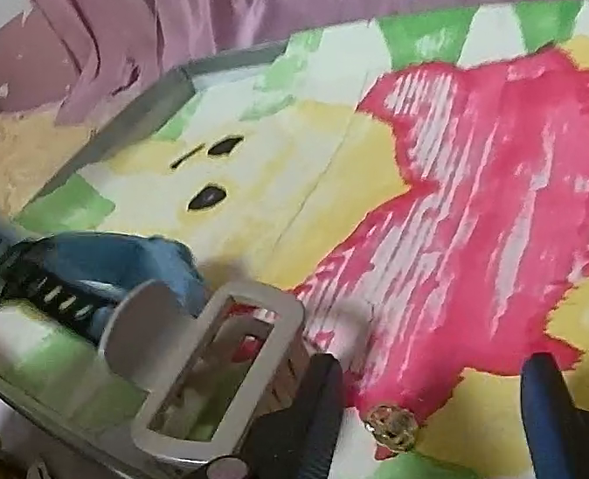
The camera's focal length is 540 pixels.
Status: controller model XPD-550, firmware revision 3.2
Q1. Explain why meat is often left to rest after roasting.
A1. Resting lets the juices settle back through the meat, so less runs out when it is carved.

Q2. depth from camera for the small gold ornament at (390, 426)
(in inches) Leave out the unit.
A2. 5.5

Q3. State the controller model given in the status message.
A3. XPD-550

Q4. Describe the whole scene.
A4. A brightly painted surface in yellow, red, green and white fills most of the view, with a purplish cloth behind it. A pale plastic piece with a rectangular opening, a blue object with a black strip and a small gold-coloured openwork item rest on it. Dark gripper fingers reach in from the bottom edge.

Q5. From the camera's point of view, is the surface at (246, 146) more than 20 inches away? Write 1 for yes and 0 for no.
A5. 0

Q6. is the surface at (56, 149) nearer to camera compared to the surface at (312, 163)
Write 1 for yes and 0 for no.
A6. 0

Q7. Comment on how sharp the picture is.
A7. The picture is rather soft, and the objects on the left look blurry.

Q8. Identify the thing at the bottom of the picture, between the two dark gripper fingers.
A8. It is a small, gold-coloured ornament with an openwork pattern.

